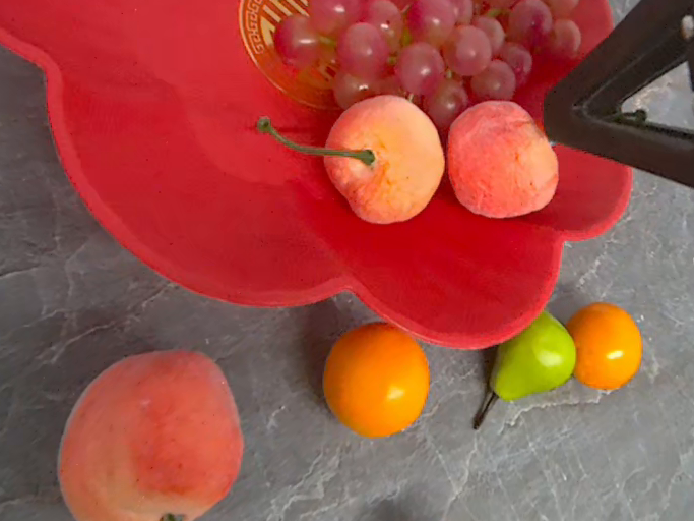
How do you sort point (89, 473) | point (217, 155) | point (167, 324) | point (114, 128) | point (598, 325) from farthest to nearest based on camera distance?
1. point (598, 325)
2. point (217, 155)
3. point (167, 324)
4. point (114, 128)
5. point (89, 473)

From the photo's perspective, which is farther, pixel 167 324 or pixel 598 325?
pixel 598 325

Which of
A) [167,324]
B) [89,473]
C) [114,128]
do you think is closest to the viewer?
[89,473]

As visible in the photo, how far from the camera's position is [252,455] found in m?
0.214

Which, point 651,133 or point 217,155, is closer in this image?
point 651,133

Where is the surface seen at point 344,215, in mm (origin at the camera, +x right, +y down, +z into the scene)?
(1, -15, 243)

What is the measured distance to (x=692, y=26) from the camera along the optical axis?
6.76 inches

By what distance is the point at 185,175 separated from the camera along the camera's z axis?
215 millimetres

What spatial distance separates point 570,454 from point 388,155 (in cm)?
13.6

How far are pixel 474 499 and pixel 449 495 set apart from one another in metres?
0.011

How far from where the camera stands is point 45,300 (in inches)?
7.91

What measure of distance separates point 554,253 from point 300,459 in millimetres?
102

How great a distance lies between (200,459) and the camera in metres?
0.167

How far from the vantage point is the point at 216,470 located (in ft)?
0.557

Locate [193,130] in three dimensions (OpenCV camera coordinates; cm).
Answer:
(-4.9, -4.1, 23.3)

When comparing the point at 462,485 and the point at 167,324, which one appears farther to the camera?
the point at 462,485

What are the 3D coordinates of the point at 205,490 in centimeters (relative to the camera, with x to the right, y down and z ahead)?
(-3.1, 4.9, 17.0)

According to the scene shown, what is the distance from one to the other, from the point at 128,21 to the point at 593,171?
0.177 m

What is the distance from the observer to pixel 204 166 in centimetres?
22.8

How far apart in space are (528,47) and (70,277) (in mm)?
189

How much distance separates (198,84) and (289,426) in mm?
111

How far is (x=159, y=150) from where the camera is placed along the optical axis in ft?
0.692

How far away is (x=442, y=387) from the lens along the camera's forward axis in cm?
25.1
